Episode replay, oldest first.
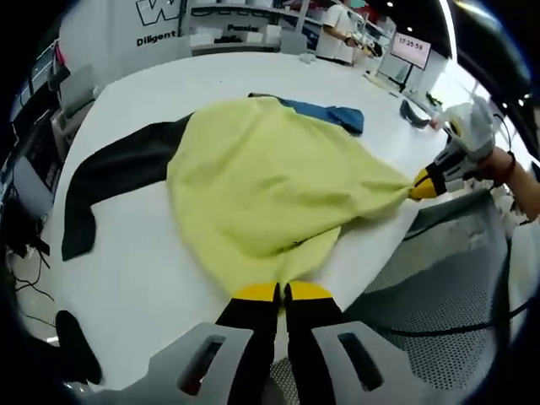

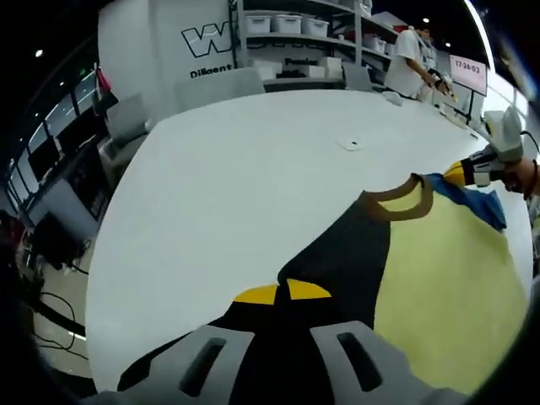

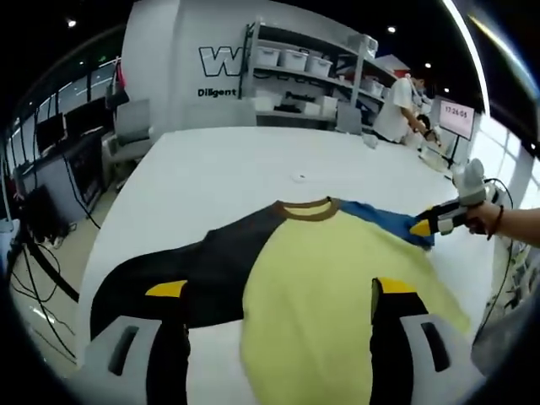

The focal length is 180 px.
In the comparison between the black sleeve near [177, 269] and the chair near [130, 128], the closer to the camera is the black sleeve.
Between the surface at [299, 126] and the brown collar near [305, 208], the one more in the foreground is the brown collar near [305, 208].
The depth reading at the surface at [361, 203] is thirty-eight centimetres.
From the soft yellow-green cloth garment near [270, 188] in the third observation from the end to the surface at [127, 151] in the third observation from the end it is twenty-five centimetres.
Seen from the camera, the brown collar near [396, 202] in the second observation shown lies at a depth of eighteen centimetres.
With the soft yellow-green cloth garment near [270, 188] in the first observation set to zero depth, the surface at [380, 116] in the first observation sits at thirty centimetres.
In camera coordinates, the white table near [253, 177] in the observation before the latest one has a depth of twenty-four centimetres.
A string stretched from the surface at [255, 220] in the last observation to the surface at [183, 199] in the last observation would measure sixteen centimetres.
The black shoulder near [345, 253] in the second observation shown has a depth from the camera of thirteen centimetres.
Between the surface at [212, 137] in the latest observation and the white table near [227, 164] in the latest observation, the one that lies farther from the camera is the surface at [212, 137] in the latest observation.
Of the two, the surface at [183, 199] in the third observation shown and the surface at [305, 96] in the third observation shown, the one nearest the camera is the surface at [183, 199] in the third observation shown.
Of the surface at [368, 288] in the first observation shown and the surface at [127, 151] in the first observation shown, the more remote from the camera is the surface at [127, 151] in the first observation shown.
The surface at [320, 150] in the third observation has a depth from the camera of sixty-nine centimetres.
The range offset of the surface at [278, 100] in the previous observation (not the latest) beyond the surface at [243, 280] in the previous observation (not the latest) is forty-five centimetres.
